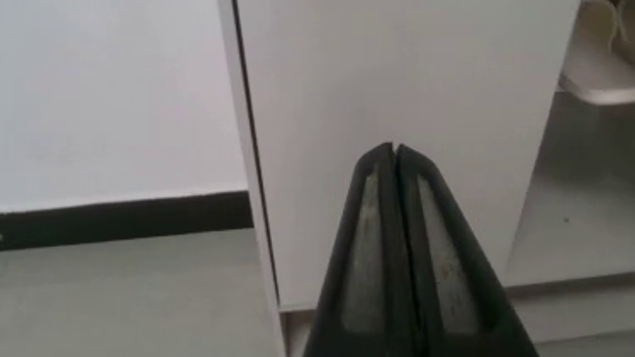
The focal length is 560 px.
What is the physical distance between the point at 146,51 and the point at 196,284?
0.341m

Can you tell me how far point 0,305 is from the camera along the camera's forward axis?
32.62 inches

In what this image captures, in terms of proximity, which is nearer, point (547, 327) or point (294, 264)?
point (294, 264)

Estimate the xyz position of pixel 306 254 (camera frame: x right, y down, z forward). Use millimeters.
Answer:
(-9, 73, 537)

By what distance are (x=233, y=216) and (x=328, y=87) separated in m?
0.511

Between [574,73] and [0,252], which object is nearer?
[574,73]

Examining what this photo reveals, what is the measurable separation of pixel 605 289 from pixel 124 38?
0.738 meters

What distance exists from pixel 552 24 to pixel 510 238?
237 mm

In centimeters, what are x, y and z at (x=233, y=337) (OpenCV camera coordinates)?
(-11.5, 22.0, 77.4)

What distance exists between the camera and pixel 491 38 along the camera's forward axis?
1.355 ft

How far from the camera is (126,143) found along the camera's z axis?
2.631 feet

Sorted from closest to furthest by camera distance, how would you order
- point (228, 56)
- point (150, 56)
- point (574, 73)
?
point (228, 56) < point (574, 73) < point (150, 56)

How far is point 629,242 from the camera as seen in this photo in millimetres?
676

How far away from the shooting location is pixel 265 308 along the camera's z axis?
801mm

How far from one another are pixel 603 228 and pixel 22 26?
76.3 cm

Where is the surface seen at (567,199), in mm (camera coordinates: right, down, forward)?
(339, 29, 728)

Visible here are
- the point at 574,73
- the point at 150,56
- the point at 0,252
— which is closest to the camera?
the point at 574,73

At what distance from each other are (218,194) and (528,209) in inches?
18.02

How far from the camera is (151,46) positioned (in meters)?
0.715

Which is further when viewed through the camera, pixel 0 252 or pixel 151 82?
pixel 0 252

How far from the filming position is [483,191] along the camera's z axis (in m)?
0.516

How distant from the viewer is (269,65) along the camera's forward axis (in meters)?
0.403

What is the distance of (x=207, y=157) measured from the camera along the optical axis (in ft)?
2.726
